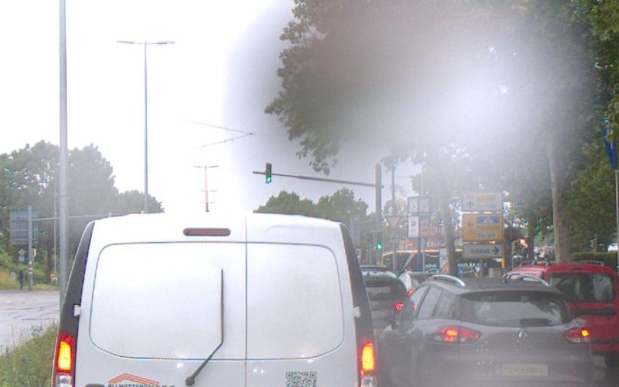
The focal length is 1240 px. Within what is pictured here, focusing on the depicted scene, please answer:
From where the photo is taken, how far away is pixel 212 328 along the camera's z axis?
5.96m

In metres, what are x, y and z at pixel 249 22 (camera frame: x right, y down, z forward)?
(-0.29, -0.78, 6.05)

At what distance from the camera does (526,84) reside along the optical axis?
112ft

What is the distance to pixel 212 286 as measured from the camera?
6.00m

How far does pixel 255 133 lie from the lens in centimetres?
605

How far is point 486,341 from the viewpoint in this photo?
12.1 m

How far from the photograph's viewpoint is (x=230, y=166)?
599 cm

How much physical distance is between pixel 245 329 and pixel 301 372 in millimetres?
335

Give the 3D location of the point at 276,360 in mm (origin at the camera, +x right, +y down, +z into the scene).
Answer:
(-165, 768, 5994)

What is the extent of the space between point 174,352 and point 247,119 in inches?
44.4

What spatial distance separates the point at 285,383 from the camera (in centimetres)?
599

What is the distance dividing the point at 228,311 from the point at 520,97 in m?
28.8

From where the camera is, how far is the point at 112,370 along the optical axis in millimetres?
5940

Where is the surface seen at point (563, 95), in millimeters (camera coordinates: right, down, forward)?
(6880, -2506, 34446)

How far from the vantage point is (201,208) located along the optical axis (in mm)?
6048
